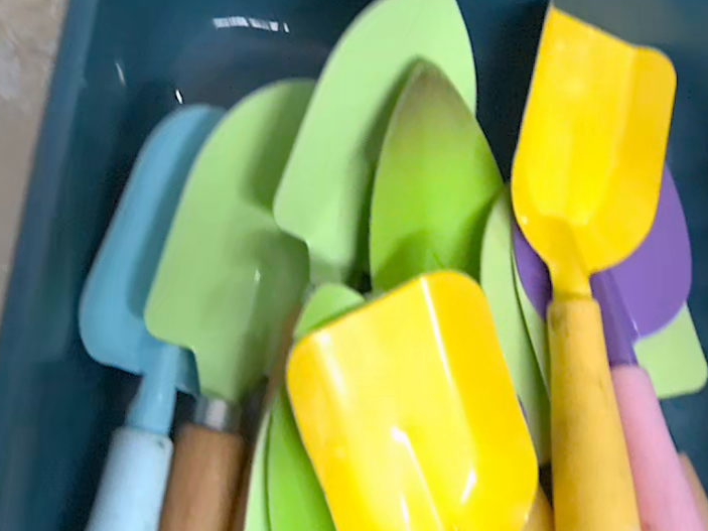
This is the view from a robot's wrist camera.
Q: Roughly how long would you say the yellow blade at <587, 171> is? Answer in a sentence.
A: The actual length of the yellow blade at <587, 171> is close to 9 cm.
